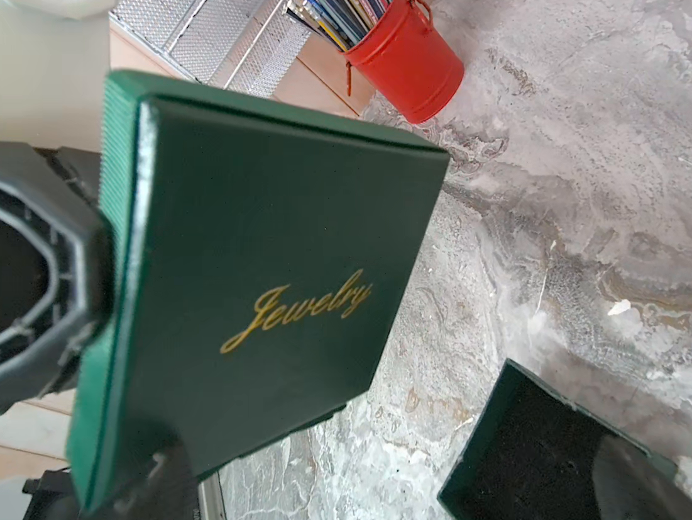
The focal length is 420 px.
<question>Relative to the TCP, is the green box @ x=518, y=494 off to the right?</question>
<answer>Yes.</answer>
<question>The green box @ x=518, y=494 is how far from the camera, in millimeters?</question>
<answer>215 mm.</answer>
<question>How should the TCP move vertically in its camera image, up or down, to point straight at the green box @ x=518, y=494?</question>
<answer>Down.</answer>
